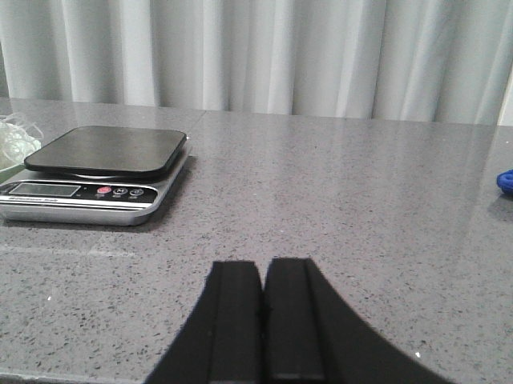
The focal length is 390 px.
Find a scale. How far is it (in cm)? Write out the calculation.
Pixel: (98, 175)
Endpoints: (21, 171), (174, 178)
Size in the image = √((174 - 21)² + (178 - 171)²) = 153 px
Actual size ≈ 15.0 cm
Depth = focal length · actual size / size in the image = 390 · 15.0 / 153 = 38.2 cm
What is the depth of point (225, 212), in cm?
38.0
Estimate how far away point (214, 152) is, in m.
0.55
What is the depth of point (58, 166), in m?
0.37
